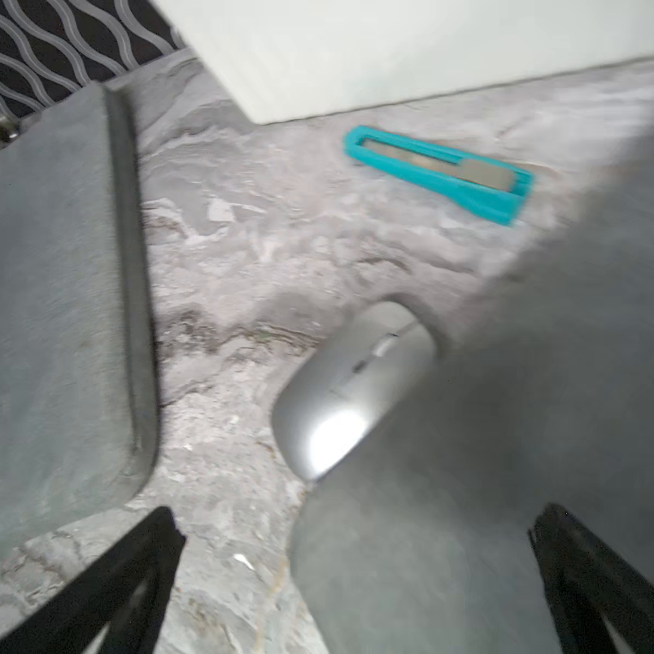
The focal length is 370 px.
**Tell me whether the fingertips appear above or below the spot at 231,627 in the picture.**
The fingertips appear above the spot at 231,627 in the picture.

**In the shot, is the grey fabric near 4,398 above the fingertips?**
Yes.

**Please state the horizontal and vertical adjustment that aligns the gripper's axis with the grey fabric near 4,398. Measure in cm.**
Move 28.9 centimeters left and 9.0 centimeters down.

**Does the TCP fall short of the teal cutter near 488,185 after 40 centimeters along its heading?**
No.

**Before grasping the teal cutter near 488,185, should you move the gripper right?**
Yes.

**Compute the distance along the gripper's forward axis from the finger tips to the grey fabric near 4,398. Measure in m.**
The grey fabric near 4,398: 0.170 meters.

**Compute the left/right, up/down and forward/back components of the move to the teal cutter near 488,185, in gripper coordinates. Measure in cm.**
Move the gripper 7.0 centimeters right, 6.0 centimeters up and 16.7 centimeters forward.

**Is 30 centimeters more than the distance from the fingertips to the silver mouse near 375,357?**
Yes.

